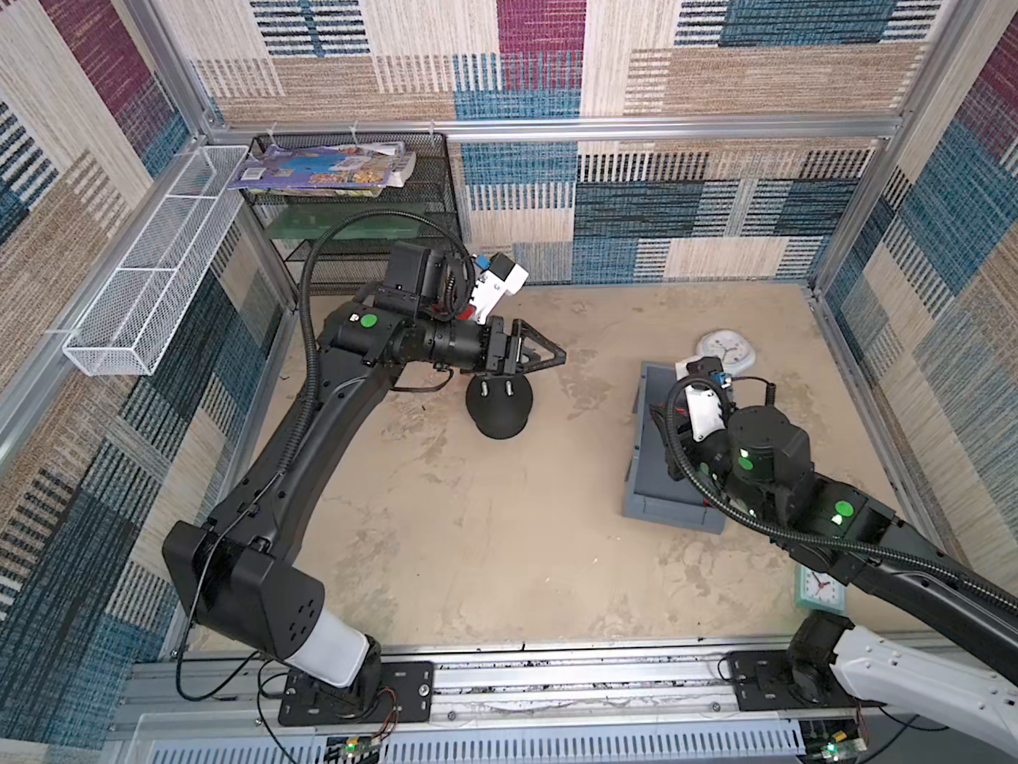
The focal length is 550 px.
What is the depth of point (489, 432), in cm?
100.5
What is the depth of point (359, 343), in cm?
52.5
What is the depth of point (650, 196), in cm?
110.7
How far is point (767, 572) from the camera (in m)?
0.85
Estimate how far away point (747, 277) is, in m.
1.27
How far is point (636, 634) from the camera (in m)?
0.80
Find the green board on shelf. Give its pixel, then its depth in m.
(312, 221), 1.000 m
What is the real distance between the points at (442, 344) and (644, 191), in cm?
64.9
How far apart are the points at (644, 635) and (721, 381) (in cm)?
43.7
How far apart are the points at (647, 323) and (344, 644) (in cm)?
81.2
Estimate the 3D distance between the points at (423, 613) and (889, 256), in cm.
101.9
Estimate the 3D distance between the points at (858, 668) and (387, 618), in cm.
61.0
